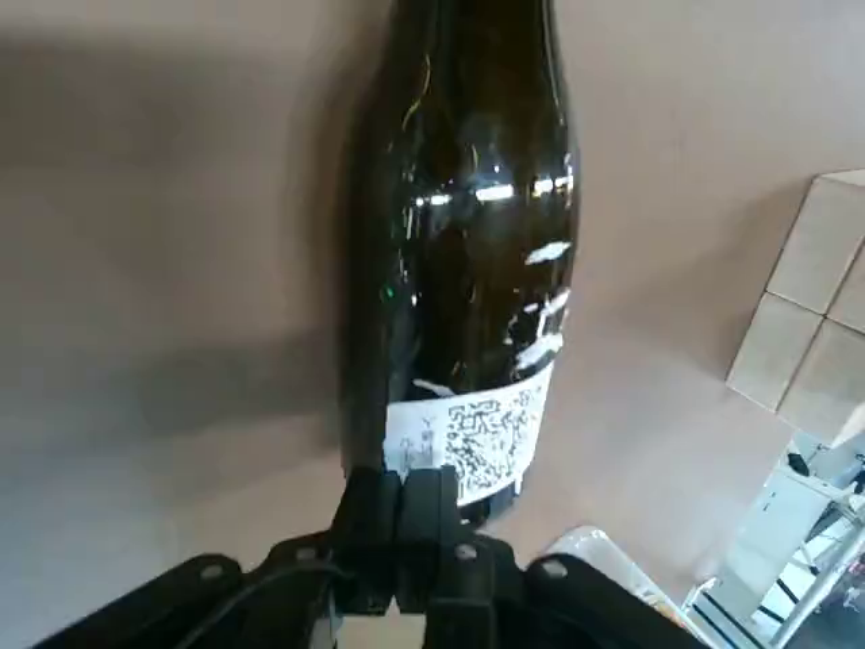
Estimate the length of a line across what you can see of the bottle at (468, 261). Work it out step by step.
Actual size ≈ 7.1 cm
Endpoints: (348, 260), (571, 263)
Size in the image = √((571 − 348)² + (263 − 260)²) = 223 px
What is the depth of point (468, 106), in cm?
14.5
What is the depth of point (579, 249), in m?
0.29
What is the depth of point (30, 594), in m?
0.22
